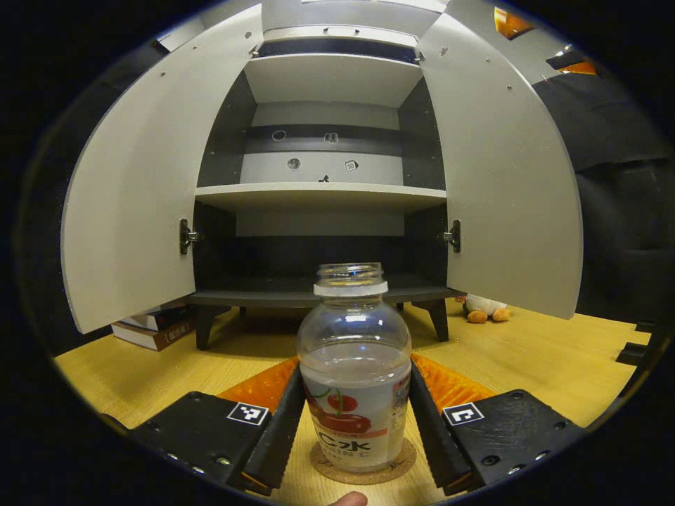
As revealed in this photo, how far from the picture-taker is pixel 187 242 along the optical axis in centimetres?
30.0

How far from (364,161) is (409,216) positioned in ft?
0.761

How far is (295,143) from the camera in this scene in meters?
0.600

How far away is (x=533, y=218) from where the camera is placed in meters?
0.189

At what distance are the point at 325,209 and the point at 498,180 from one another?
1.290ft

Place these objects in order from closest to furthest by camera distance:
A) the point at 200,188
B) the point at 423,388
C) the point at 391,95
the point at 423,388 < the point at 200,188 < the point at 391,95

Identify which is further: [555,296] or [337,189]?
[337,189]

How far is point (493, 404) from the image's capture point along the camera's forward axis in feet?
0.175

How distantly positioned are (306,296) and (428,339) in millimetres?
268

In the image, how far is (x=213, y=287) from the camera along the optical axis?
408mm

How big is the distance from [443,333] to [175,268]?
0.489 metres

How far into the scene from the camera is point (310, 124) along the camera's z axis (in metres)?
0.598

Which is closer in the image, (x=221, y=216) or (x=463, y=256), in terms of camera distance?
(x=463, y=256)

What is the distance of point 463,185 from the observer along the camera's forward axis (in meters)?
0.328

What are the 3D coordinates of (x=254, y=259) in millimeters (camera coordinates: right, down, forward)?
(-230, 20, 602)

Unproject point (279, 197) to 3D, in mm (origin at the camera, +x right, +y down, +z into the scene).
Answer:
(-110, -117, 403)

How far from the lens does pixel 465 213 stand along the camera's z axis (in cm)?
33.1

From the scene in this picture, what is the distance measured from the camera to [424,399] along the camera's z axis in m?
0.079

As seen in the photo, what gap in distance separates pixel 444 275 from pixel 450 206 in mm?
153

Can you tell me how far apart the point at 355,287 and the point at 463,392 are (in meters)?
0.081

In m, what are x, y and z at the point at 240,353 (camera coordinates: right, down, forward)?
(-0.191, 0.213, 0.368)

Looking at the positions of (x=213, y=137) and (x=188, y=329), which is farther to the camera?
(x=188, y=329)

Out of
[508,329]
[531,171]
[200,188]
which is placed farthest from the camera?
[508,329]
